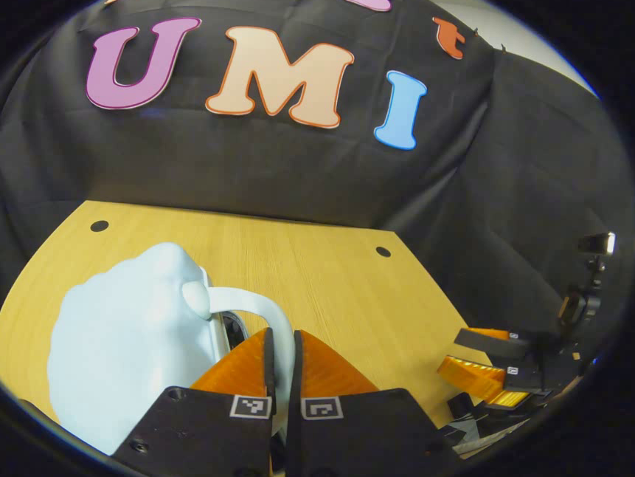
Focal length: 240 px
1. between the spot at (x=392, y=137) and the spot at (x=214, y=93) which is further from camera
The spot at (x=392, y=137)
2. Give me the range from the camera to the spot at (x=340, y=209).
73.5 cm
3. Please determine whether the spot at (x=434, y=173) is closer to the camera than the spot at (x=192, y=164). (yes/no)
No
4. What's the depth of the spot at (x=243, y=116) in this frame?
46.5 cm
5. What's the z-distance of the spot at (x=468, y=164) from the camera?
70.8 cm
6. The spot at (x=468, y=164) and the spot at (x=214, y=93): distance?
85.3 cm
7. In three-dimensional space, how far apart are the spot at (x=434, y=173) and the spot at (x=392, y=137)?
23.7 cm
